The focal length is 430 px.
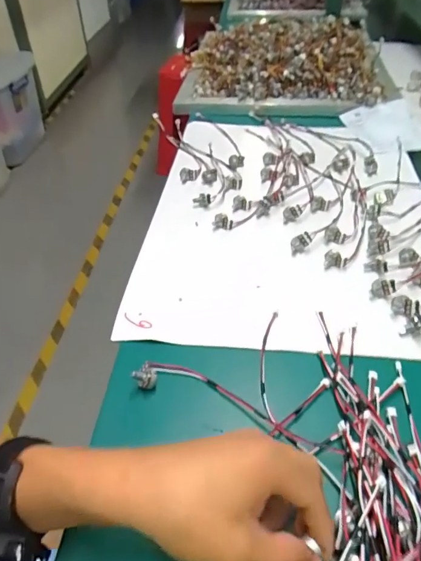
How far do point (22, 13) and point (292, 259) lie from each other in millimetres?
2226

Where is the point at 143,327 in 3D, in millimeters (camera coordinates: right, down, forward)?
(-65, 45, 419)

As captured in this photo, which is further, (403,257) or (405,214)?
(405,214)

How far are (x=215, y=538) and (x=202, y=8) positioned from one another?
230.5cm

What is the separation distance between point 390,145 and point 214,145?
0.28m

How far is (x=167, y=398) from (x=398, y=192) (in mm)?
410

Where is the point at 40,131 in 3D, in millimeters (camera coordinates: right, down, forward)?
(-823, -721, 2127)

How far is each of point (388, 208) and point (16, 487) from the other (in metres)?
0.49

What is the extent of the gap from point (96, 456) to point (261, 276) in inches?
10.95

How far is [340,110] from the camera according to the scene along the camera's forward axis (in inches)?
29.97

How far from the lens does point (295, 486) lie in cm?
23.6

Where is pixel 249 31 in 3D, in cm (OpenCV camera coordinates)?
(8.2, -51.8, 91.2)

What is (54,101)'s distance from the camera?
2.56 m

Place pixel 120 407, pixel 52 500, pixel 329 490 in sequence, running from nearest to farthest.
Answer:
pixel 52 500 → pixel 329 490 → pixel 120 407

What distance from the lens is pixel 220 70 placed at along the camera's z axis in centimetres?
87.1

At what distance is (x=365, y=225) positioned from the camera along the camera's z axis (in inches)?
20.44

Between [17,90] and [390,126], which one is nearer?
[390,126]

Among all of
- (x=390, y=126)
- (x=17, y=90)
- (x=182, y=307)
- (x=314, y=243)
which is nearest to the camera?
(x=182, y=307)

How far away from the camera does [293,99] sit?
0.79 metres

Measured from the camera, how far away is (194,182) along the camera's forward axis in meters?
0.63

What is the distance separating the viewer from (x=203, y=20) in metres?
2.12

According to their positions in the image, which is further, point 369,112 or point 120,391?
point 369,112

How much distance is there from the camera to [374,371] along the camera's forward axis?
0.37 m
